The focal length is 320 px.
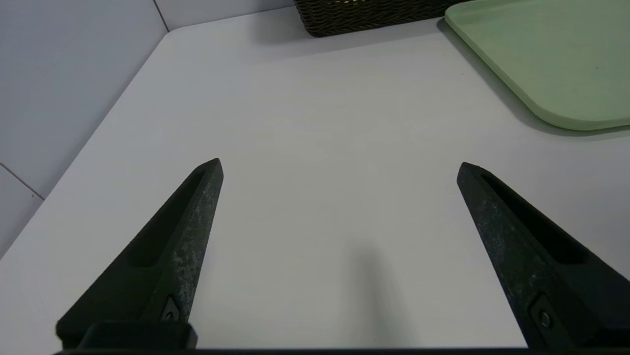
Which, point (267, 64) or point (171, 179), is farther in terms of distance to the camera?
point (267, 64)

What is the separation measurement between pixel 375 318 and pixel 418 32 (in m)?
0.355

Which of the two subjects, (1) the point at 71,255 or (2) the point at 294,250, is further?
(1) the point at 71,255

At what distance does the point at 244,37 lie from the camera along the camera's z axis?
48.1 centimetres

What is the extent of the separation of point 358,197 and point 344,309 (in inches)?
3.13

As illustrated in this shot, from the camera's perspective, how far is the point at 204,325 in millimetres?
175

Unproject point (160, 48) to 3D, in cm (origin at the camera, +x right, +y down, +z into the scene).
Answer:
(-25.0, -21.2, 51.0)

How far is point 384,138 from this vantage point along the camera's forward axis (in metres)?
0.263

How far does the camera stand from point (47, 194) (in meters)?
0.290

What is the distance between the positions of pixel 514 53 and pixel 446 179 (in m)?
0.192

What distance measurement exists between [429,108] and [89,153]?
1.100 ft

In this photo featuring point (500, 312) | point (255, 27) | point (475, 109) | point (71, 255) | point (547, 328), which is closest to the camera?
point (547, 328)

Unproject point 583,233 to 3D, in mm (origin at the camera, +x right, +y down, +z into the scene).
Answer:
(152, 31, 177)

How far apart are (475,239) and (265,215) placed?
0.136m

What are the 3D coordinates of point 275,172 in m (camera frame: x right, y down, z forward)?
(-0.031, -0.006, 0.255)

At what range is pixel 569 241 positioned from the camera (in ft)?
0.262

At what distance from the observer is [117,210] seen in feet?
0.829

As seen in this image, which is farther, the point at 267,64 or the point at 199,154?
the point at 267,64

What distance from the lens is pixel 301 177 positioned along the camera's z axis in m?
0.246

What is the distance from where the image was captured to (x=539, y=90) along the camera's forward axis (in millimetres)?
270

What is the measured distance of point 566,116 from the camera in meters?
0.234

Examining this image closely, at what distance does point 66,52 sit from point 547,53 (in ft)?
1.625

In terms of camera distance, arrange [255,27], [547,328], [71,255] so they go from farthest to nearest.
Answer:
[255,27]
[71,255]
[547,328]
